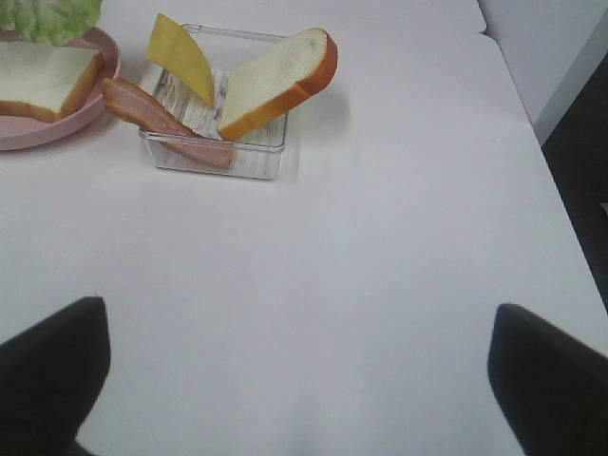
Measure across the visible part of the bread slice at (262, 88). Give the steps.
Physical span ~ 13.0 cm
Opposite edges: (221, 114), (334, 45)
Span in the image = sqrt((334 - 221)**2 + (114 - 45)**2) = 132 px
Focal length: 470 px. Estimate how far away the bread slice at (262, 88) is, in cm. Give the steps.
Distance = focal length * physical span / span in the image = 470 * 13.0 / 132 = 46.3 cm
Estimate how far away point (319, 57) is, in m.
0.43
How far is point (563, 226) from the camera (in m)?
0.45
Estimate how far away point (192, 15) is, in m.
0.63
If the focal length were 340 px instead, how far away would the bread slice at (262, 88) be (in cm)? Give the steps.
Distance = focal length * physical span / span in the image = 340 * 13.0 / 132 = 33.5 cm
